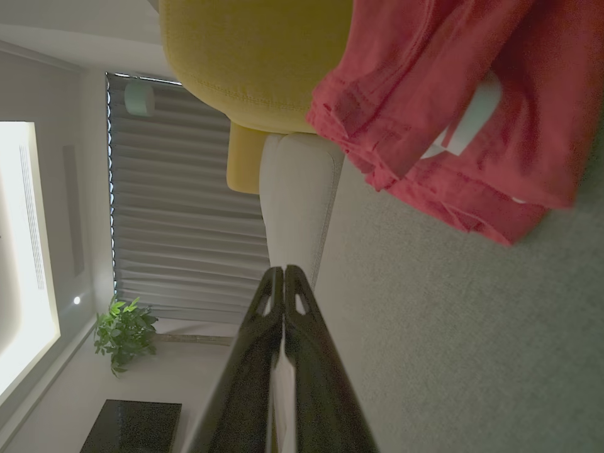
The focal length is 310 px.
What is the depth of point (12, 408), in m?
2.779
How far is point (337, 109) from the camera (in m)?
0.148
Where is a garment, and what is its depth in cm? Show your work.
Location: (394, 96)
Edge pixels: (346, 49), (594, 130)
Apparent size = sqrt((594 - 346)**2 + (130 - 49)**2) = 261 px
Physical size ~ 11.0 cm
Depth = focal length * physical size / apparent size = 310 * 11.0 / 261 = 13.1 cm
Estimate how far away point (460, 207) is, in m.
0.158
